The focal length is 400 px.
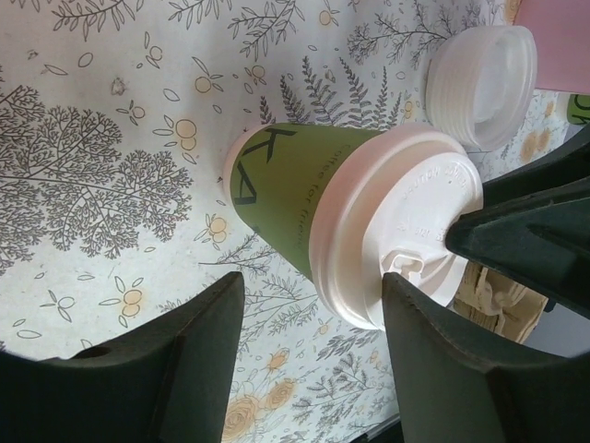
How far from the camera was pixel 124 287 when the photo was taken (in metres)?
0.218

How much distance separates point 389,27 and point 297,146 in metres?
0.150

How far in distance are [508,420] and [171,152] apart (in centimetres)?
19.3

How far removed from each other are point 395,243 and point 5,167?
0.161 metres

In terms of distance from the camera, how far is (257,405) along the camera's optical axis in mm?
318

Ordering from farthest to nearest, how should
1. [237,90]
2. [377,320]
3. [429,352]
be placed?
1. [237,90]
2. [377,320]
3. [429,352]

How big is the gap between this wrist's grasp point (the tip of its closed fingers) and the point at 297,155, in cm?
5.5

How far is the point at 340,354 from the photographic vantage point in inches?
14.44

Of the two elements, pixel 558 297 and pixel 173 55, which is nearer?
pixel 558 297

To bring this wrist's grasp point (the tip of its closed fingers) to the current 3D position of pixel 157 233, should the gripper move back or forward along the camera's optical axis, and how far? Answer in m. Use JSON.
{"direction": "forward", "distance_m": 0.070}

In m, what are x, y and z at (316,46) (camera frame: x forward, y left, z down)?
(0.240, -0.014, -0.106)

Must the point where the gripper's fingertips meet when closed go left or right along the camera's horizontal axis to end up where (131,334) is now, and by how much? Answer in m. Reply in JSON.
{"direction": "left", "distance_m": 0.044}

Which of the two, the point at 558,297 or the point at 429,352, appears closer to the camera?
the point at 429,352

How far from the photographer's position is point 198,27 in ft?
0.645

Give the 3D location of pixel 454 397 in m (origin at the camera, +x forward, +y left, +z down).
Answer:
(0.069, -0.029, 0.032)

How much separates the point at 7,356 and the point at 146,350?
3.5 cm

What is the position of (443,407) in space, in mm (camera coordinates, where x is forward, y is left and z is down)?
(74, -29, 36)

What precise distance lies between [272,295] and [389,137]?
0.572 feet

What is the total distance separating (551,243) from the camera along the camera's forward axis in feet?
0.534

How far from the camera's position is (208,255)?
0.799 ft

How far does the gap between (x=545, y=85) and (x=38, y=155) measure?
1.383 feet

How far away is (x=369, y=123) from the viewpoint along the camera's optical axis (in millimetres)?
289

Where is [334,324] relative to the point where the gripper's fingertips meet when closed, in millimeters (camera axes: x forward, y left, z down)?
(196, -27, 70)

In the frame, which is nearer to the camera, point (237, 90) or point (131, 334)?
point (131, 334)

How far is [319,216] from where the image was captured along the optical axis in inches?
5.64

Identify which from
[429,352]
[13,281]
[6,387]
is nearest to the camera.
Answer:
[6,387]

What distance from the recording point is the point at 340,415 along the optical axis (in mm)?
404
